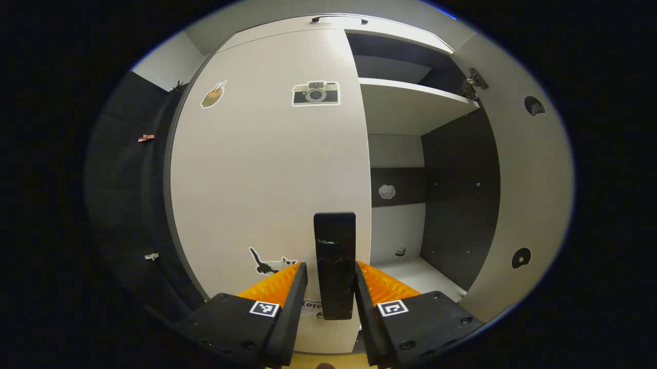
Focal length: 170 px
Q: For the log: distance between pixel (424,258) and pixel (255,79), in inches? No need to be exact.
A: 25in
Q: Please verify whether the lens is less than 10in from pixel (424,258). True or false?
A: False
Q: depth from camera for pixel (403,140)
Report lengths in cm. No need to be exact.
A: 45cm
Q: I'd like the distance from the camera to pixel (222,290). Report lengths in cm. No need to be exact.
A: 16cm
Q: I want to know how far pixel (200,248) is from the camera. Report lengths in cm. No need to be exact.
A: 15cm
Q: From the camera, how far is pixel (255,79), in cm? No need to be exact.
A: 15cm
